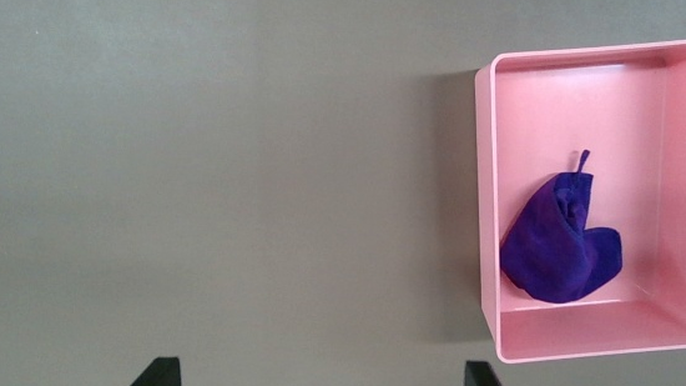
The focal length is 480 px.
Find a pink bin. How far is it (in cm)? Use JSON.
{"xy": [651, 106], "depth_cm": 56.0}
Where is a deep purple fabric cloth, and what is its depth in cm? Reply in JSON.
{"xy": [554, 259], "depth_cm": 53.8}
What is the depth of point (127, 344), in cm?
61.3
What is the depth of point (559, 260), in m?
0.534
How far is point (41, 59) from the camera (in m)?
0.542
